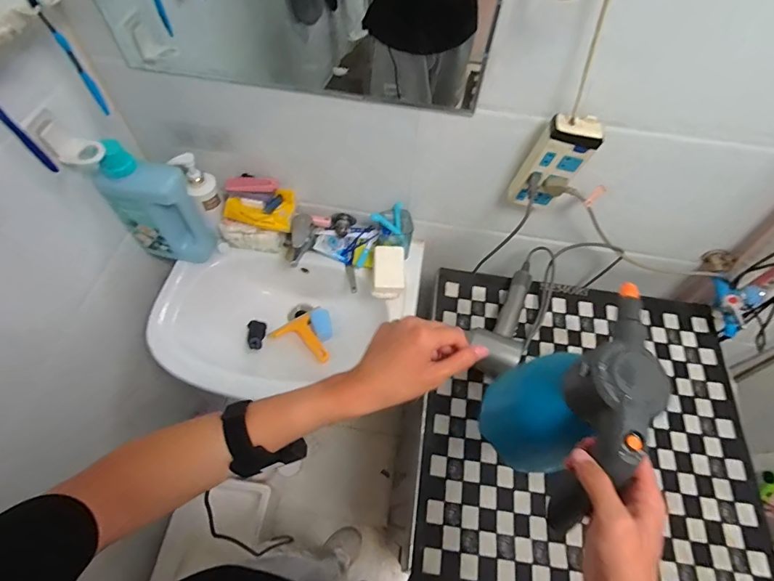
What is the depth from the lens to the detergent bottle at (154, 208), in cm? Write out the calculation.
Edge pixels: (108, 139), (202, 262)
Real span parallel to the image plane ≈ 32.6 cm
Apparent span = √((202 - 108)² + (262 - 139)²) = 155 px
Focal length ≈ 410 px
Depth = focal length × real span / apparent span = 410 × 32.6 / 155 = 86.2 cm
